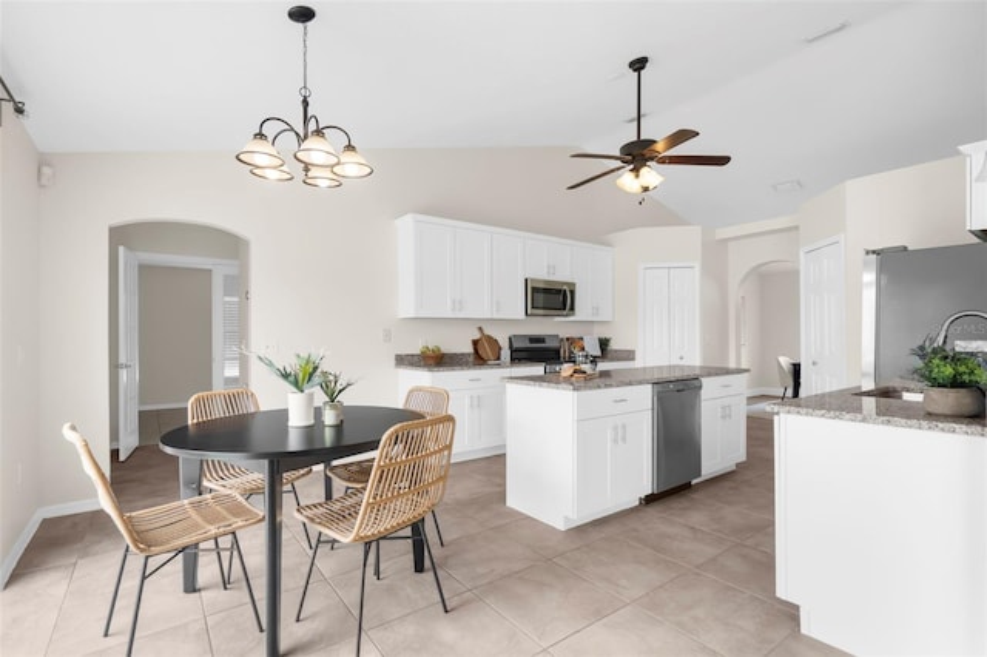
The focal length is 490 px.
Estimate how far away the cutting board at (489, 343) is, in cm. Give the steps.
Edges: (483, 328), (483, 360)
Physical size ≈ 34.0 cm
Size in pixels = 360 − 328 = 32 px
Depth = focal length × physical size / size in pixels = 490 × 34.0 / 32 = 520.6 cm
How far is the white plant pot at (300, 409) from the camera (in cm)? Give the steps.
Edges: (300, 391), (300, 427)
Physical size ≈ 17.0 cm
Size in pixels = 427 − 391 = 36 px
Depth = focal length × physical size / size in pixels = 490 × 17.0 / 36 = 231.4 cm
